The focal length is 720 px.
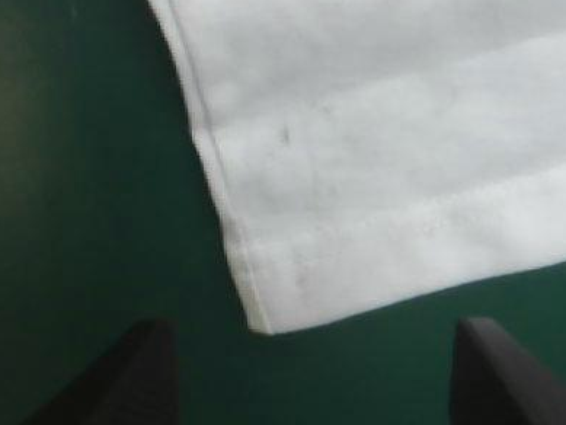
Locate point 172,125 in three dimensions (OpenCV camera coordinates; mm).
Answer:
(-22, -17, 145)

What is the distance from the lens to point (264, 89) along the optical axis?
0.140 metres

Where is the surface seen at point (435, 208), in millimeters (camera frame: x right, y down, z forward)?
(34, -1, 157)

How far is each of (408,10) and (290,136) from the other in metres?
0.034

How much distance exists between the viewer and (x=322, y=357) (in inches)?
6.62

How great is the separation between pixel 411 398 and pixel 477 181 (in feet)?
0.185

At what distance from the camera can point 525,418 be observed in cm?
8.6

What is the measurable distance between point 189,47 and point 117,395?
2.66 inches

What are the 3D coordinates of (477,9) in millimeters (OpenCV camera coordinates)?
(38, -40, 137)

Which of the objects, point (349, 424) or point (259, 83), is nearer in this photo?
point (259, 83)

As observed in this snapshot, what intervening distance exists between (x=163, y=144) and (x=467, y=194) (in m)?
0.066

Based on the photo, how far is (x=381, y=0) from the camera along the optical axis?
0.133 metres

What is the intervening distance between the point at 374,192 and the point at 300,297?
0.093 feet

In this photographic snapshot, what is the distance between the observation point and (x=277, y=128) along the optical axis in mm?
145

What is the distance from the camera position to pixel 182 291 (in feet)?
0.524

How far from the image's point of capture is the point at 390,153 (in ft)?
0.496

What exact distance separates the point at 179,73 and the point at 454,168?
6.2cm

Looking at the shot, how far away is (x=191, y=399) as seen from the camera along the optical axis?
0.170 metres

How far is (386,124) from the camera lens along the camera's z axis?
0.149 metres
